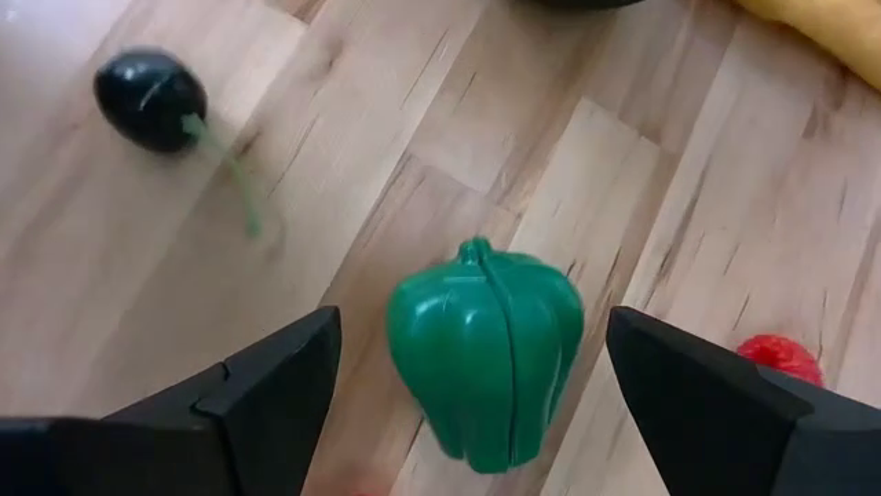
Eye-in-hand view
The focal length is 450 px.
[request] What move, in centimetres along the camera axes (x right, y down, z forward), would bring the gripper's fingertips exactly to the dark cherry?
[reply] (-8.2, -5.7, -0.1)
[request] vector from the fingertips to the green toy pepper, camera axes (x right, y down, z forward), in centimetres?
[reply] (-0.1, 0.2, -1.3)
